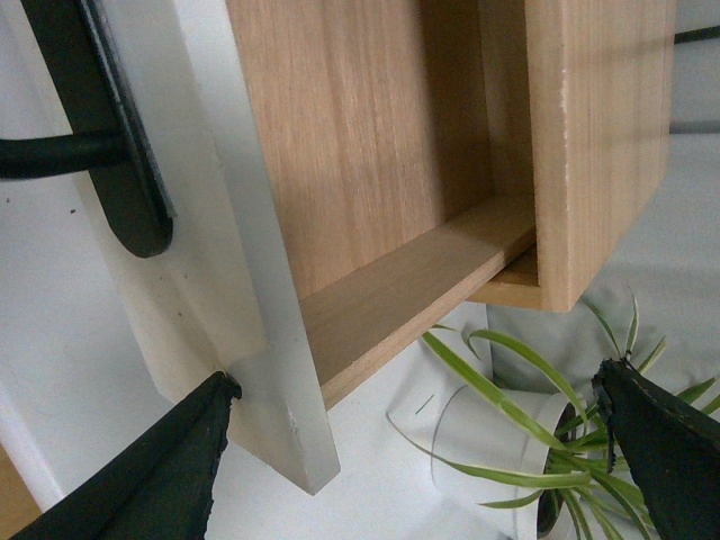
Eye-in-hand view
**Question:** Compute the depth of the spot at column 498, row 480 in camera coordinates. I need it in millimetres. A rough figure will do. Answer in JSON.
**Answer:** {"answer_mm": 402}

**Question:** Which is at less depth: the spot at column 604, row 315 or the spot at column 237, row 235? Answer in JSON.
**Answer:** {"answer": "spot at column 237, row 235"}

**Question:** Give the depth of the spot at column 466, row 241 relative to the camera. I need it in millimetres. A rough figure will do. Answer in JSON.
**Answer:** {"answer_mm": 210}

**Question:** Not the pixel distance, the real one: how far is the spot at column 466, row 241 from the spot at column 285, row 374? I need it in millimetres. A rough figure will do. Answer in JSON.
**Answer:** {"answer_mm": 141}

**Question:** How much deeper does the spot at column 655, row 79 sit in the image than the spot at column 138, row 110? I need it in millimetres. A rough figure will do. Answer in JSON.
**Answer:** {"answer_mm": 191}

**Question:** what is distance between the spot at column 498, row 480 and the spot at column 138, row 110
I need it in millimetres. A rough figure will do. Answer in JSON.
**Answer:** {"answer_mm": 422}

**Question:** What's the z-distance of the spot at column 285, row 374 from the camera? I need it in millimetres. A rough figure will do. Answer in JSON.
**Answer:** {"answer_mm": 90}

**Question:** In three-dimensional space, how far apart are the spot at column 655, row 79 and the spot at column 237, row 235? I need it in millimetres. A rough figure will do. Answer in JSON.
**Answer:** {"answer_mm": 300}

